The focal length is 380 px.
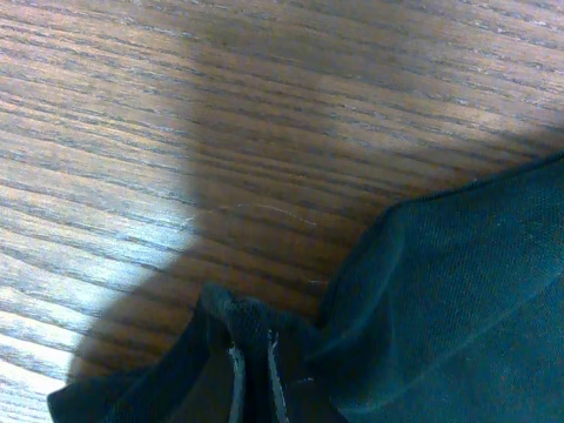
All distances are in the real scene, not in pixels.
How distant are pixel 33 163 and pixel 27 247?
0.103 ft

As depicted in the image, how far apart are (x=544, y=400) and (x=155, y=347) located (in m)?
0.15

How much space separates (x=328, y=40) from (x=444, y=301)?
10.0 centimetres

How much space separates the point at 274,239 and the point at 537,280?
9.4 cm

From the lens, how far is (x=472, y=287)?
14.0cm

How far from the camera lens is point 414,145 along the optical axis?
13.8 cm

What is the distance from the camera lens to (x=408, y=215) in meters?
0.14

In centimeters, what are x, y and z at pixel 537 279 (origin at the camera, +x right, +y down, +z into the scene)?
(9.0, 2.4, 13.9)

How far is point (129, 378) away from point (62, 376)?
0.094 feet

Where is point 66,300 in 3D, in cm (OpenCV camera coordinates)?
(-8.3, 3.4, 14.0)

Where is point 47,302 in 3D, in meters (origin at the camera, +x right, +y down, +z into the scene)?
(-0.090, 0.035, 0.140)

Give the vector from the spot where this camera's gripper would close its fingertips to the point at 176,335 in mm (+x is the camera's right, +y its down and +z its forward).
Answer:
(-33, 14, 50)

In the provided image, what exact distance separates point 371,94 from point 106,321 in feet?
0.42

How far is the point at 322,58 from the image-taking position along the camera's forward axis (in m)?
0.13

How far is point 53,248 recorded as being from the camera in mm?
137

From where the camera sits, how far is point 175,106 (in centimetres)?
13.1

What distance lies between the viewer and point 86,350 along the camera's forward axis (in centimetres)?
14.4

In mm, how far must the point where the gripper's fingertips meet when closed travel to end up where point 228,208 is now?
57

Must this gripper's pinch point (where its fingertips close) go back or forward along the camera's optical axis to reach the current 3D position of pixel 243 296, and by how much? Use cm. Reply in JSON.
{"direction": "forward", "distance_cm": 4.9}

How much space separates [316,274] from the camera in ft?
0.47

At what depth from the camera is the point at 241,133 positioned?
13.4 cm

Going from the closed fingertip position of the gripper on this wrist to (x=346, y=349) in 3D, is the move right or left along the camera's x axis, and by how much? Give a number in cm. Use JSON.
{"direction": "right", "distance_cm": 3.1}
